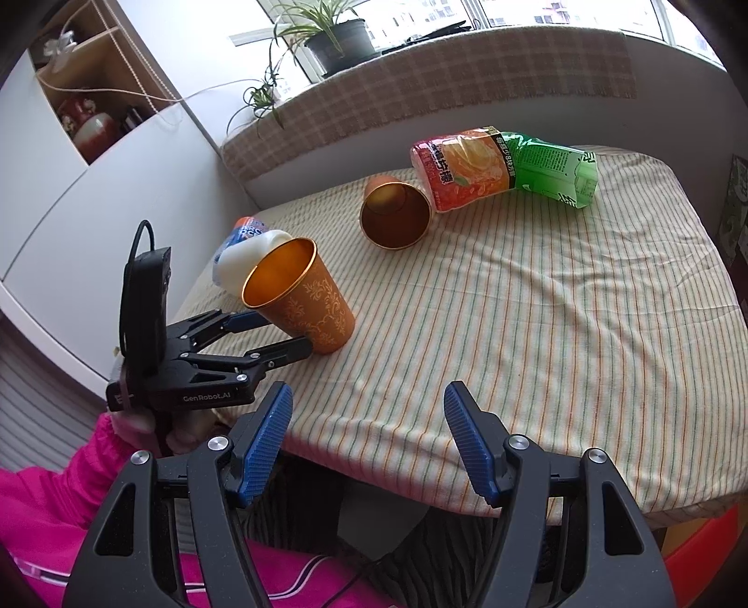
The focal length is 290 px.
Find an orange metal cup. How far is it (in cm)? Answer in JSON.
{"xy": [292, 288], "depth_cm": 18.6}
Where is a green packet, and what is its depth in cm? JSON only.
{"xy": [562, 174], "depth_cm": 19.0}
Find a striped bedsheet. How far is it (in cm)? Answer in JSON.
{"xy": [593, 326], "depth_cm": 15.1}
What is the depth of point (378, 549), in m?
0.428
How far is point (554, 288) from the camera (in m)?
0.182
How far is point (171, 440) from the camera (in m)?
0.172
